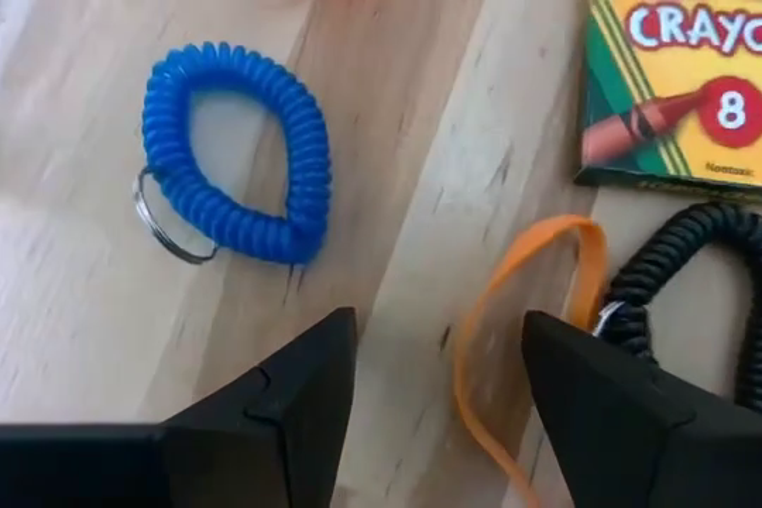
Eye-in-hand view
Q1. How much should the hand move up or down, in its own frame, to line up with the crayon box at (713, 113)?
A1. 5.1 cm up

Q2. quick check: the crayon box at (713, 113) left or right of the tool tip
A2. right

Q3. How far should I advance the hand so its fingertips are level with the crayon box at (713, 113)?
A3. 1.7 cm

